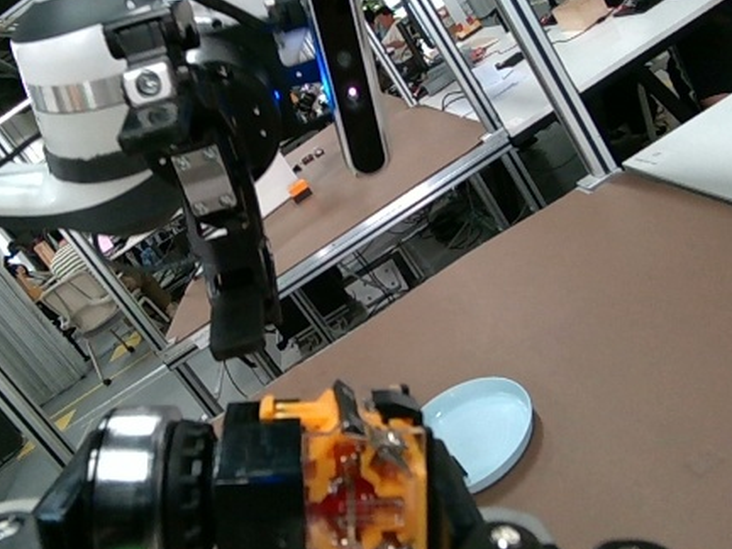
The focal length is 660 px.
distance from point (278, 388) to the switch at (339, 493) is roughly 116.7 centimeters
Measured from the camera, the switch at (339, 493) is 12.8 centimeters away.
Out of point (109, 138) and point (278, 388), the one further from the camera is point (278, 388).
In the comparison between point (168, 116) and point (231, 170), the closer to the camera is point (168, 116).
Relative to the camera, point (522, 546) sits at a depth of 11.6 centimeters.
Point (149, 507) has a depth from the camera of 12.5 centimeters.
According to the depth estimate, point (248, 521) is 12.4 centimeters from the camera.
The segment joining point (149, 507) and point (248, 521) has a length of 1.9 centimeters.
